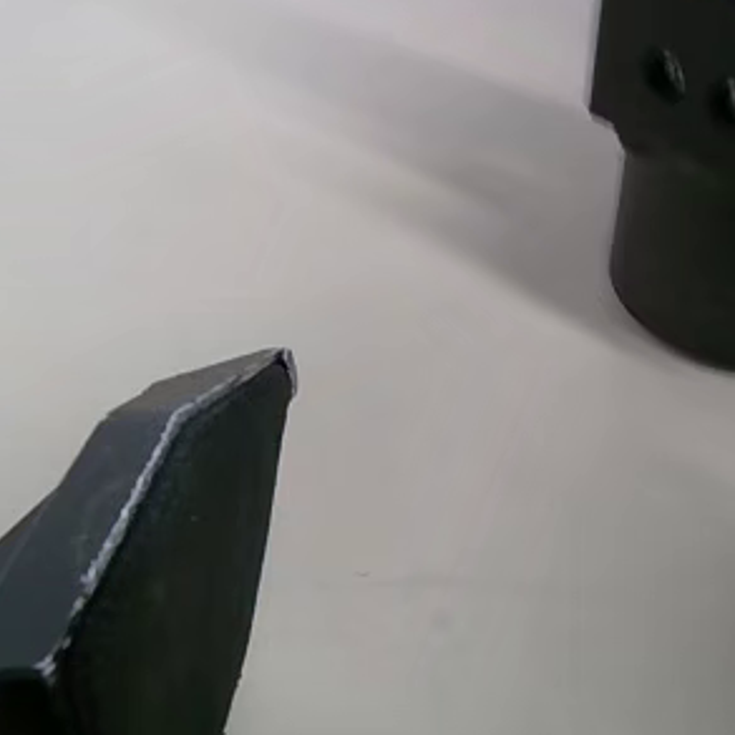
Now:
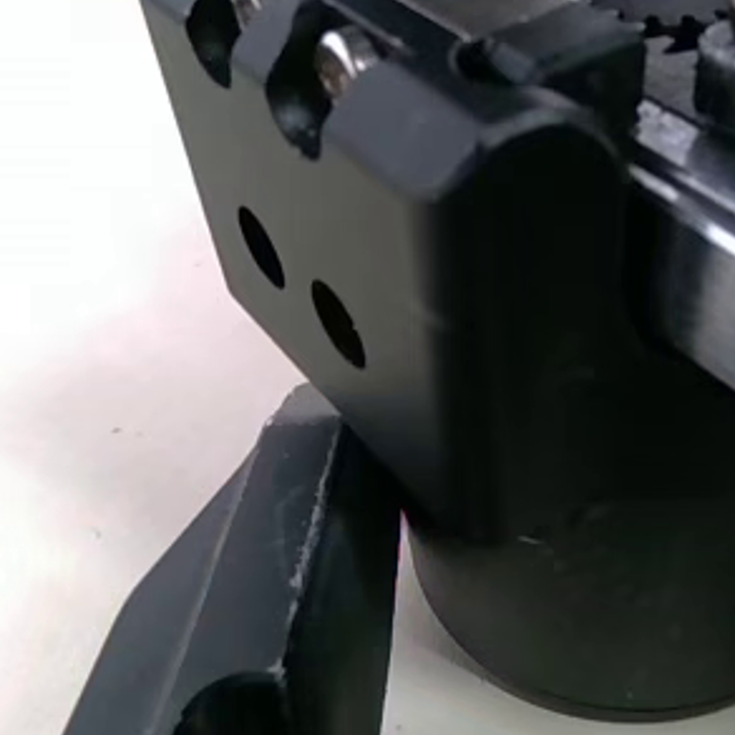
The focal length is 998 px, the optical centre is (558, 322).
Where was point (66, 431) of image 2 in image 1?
[449, 198]
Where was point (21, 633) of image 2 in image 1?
[442, 307]
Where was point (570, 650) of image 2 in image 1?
out of view
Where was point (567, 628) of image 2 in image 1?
out of view
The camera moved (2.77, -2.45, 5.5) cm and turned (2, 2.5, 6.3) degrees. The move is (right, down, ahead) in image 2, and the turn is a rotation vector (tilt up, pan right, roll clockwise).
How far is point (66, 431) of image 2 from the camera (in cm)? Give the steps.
Match in image 1: (449, 198)
Lens distortion: small
Corrected for the turn = (449, 198) rotated by (-2, -2.5, -6.3) degrees = (394, 248)
Shift in x = 394 - 66 = 328 px
Pixels from centre = 394 - 558 = -164 px
Depth = (focal length * move right - pixels from centre * move ahead) / shift = (998 * 2.77 - (-164) * 5.5) / 328 = (2764.46 - (-902)) / 328 = 3666.46 / 328 = 11.2 cm
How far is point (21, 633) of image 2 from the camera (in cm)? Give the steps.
Match in image 1: (442, 307)
Lens distortion: too large to triangulate
Depth by eye: about 9.4 cm
